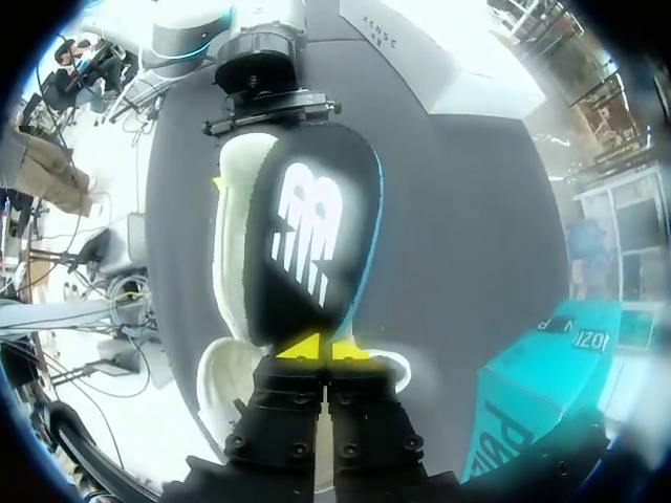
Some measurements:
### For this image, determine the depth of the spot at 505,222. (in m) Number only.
0.240

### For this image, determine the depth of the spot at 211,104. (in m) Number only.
0.236

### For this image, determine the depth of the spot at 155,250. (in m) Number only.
0.215

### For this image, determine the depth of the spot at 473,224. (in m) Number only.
0.236

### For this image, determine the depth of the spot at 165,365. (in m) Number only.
0.673

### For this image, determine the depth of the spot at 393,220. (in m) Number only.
0.231

